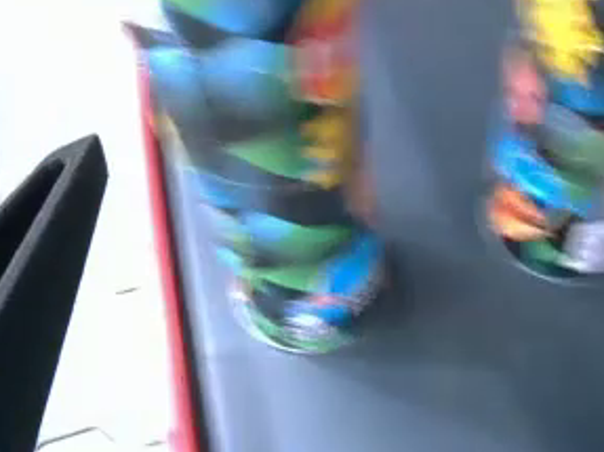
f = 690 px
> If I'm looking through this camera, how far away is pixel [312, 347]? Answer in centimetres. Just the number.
28.6
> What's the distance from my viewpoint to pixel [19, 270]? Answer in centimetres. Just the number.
9.1
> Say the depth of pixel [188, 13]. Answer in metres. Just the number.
0.139
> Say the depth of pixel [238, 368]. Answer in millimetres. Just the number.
295
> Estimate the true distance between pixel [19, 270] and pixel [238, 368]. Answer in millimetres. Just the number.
211
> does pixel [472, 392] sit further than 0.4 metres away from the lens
no
